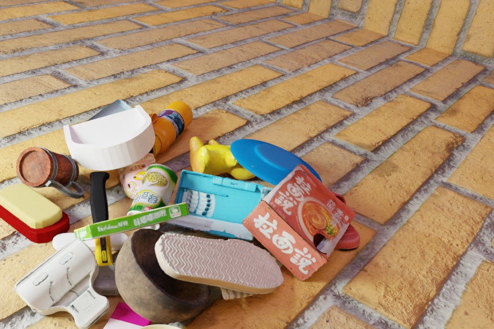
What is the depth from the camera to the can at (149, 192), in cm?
103.0
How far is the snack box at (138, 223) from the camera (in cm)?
88.9
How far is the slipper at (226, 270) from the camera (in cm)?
87.2
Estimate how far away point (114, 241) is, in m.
0.962
